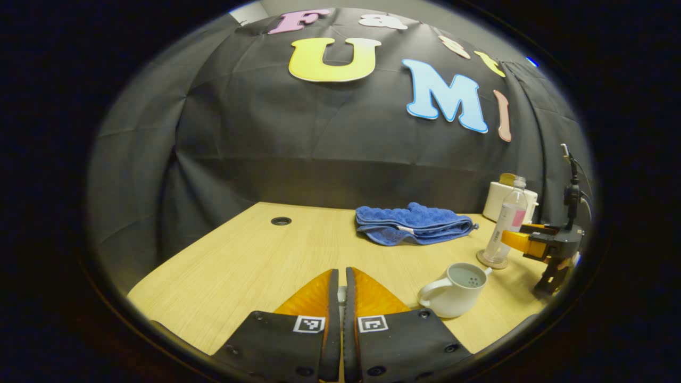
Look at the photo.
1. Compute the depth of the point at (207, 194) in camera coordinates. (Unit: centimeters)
49.5 cm
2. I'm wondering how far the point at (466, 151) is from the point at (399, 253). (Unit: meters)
0.497 m
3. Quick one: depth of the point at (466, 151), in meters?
0.484 m
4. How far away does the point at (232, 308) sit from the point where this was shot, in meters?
0.136 m
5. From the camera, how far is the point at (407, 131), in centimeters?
48.6 cm
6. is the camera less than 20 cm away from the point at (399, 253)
Nope
